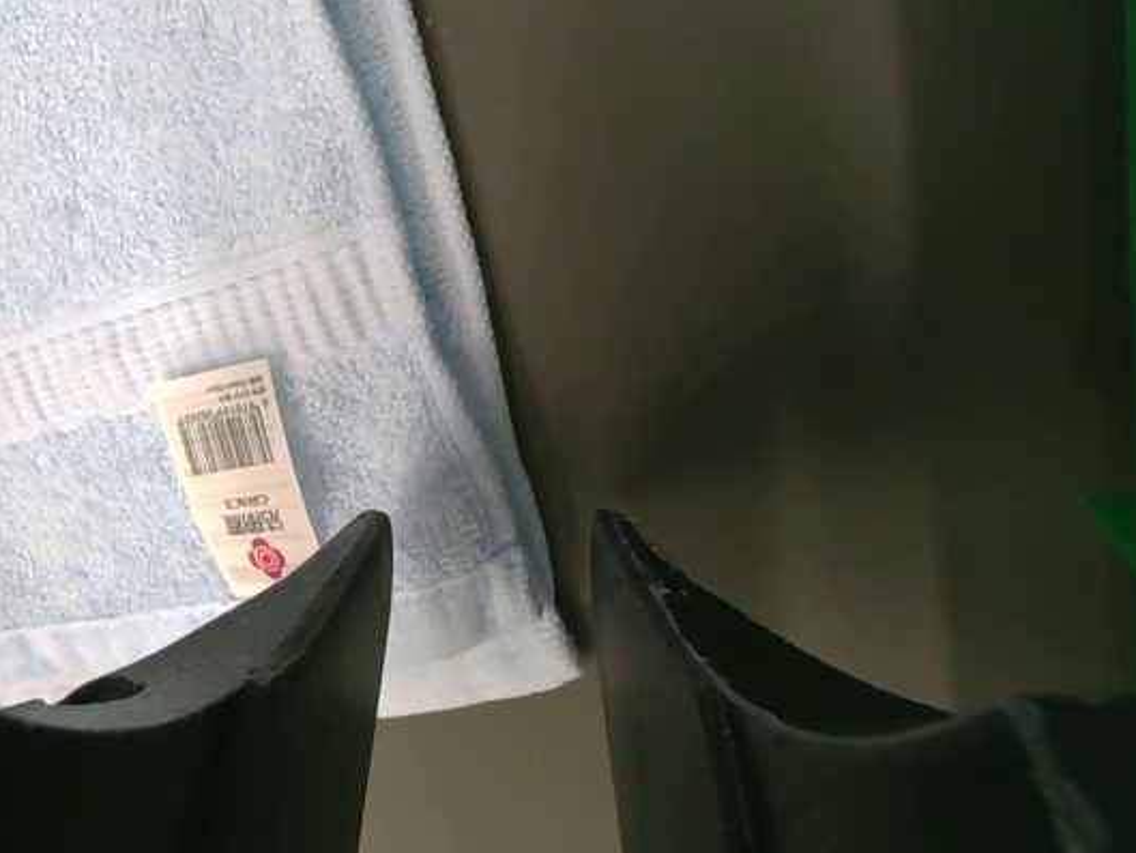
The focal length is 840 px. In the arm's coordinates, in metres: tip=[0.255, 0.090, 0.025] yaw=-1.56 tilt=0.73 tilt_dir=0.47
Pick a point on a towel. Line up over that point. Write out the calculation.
Towel: at (136, 149)
Going straight down, the gripper lands at: (515, 504)
Gap right in the picture ≈ -0.083 m
Gap up in the picture ≈ 0.066 m
Picture right, in the arm's axes = (cos(yaw), sin(yaw)) = (cos(-1.56), sin(-1.56)) = (0.011, -1.000)
Picture up, in the arm's axes = (-sin(yaw), cos(yaw)) = (1.000, 0.011)
Move = gap right · picture right + gap up · picture up = -0.083 · (0.011, -1.000) + 0.066 · (1.000, 0.011) = (0.065, 0.084) m
Target = tip + move = (0.255, 0.090) + (0.065, 0.084) = (0.320, 0.174) m
Length of the move = √(0.065² + 0.084²) = 0.106 m
Lined up before the move (within 0.02 m)? 0.106 ≥ 0.02, so no
